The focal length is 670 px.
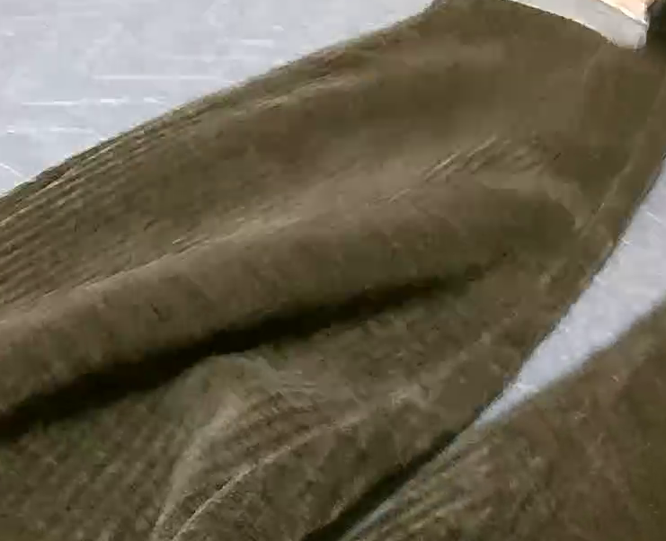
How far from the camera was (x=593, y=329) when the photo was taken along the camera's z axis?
0.907 feet

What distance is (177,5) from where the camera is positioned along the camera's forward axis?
1.754 feet

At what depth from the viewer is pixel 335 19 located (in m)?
0.56

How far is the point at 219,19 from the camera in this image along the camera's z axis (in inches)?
20.40

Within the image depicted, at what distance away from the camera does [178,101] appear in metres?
0.40
